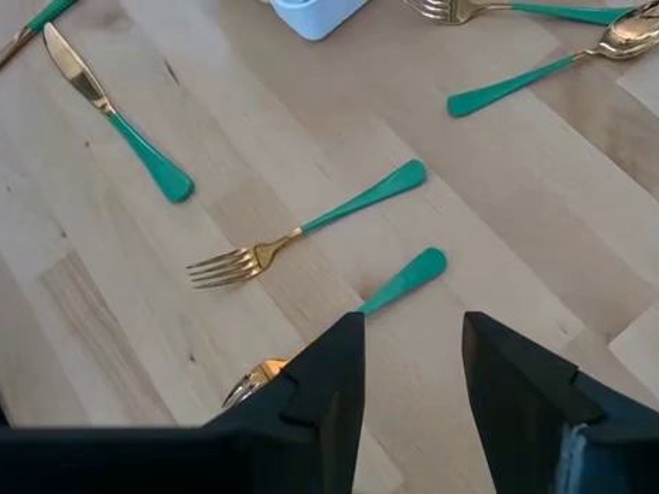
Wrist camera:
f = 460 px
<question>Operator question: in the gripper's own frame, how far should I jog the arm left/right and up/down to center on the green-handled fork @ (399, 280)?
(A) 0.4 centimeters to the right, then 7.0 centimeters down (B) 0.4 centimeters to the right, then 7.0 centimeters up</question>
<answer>A</answer>
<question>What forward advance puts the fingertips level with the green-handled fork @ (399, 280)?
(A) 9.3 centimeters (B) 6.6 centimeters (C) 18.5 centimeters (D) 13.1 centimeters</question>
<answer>C</answer>
